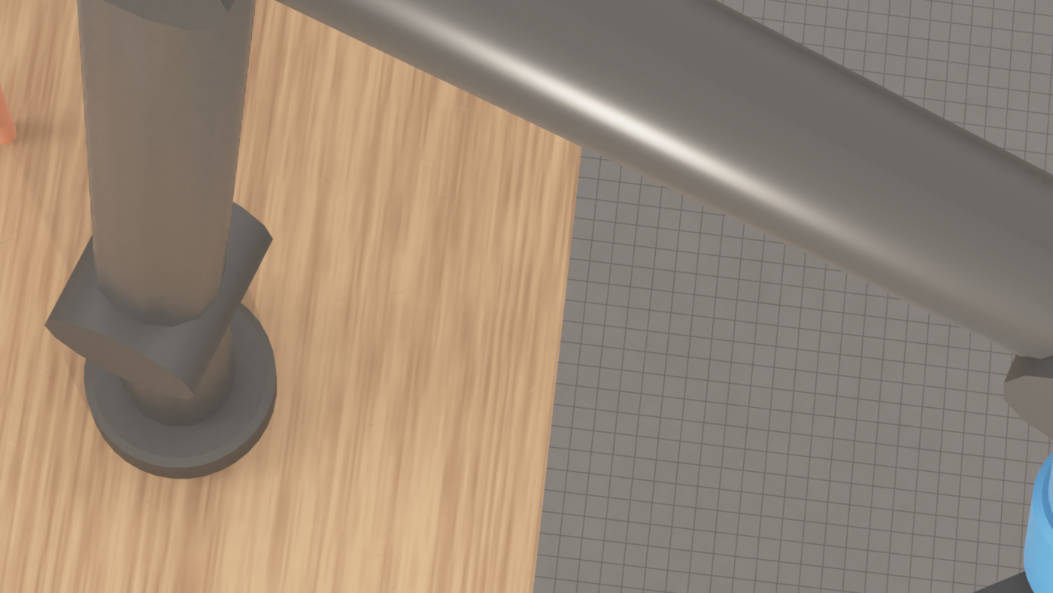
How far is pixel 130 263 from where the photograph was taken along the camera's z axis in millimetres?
1112

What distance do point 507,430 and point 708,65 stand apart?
2.129ft

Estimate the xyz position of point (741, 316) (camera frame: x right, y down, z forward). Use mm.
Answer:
(166, 15, 2211)

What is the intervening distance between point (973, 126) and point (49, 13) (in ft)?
3.23

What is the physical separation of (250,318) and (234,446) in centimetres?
6.4

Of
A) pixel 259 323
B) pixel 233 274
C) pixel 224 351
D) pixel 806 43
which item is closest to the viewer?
pixel 233 274

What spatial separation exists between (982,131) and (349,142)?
910 millimetres

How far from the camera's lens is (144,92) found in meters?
0.89

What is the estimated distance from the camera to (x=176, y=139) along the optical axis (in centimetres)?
94.0

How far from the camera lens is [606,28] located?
0.79m

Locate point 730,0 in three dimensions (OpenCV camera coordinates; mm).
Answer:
(162, -235, 2279)

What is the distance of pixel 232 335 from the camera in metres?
1.41

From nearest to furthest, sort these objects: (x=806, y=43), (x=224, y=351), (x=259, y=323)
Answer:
1. (x=224, y=351)
2. (x=259, y=323)
3. (x=806, y=43)

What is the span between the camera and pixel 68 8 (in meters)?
1.48

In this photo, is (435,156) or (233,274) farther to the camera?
(435,156)

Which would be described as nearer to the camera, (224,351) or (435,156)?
(224,351)

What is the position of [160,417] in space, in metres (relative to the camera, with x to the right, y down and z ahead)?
(-0.176, 0.058, 1.380)

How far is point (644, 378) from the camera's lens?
219.3 cm

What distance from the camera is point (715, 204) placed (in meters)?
0.84

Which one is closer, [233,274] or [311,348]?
[233,274]

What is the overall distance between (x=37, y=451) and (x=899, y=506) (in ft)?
3.04

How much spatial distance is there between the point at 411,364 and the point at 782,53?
64.2cm

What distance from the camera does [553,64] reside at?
31.12 inches
